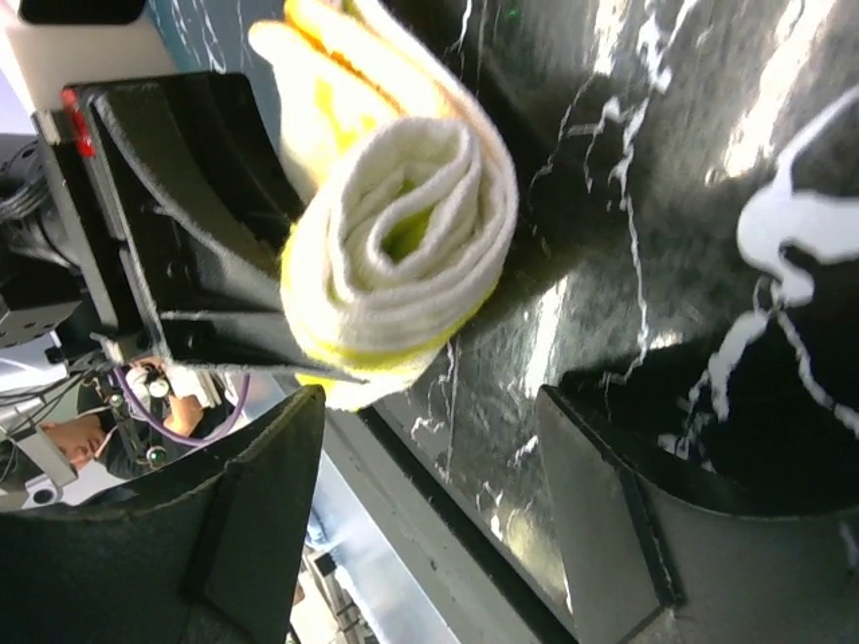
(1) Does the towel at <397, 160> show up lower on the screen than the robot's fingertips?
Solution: no
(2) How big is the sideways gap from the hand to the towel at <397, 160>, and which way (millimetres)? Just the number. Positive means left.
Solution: 6
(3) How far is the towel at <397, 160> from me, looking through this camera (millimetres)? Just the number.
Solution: 112
